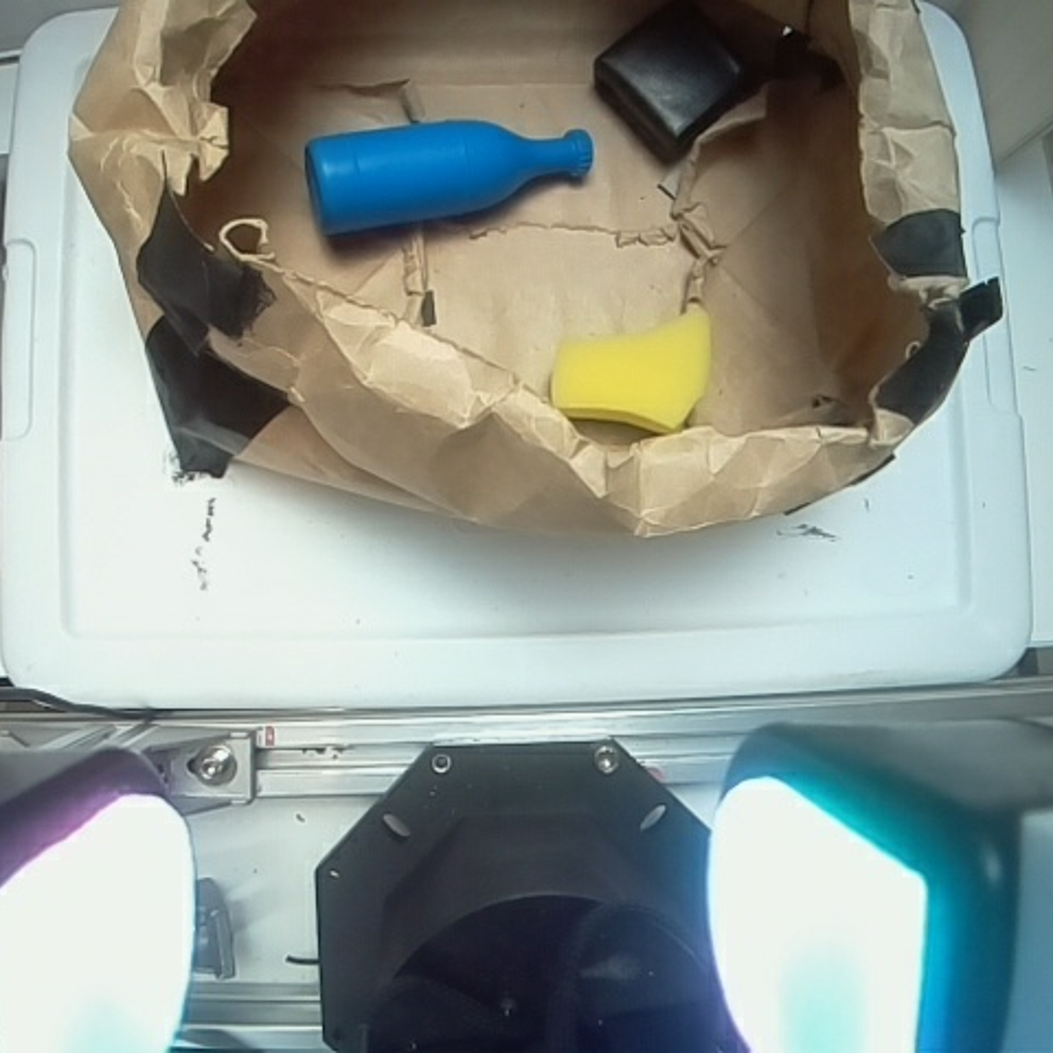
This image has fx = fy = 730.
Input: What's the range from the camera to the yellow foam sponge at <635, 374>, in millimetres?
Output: 255 millimetres.
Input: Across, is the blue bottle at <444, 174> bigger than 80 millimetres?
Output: No.
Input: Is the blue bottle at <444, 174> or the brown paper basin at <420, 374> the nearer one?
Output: The brown paper basin.
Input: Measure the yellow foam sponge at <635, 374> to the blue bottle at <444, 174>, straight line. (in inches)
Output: 4 inches.
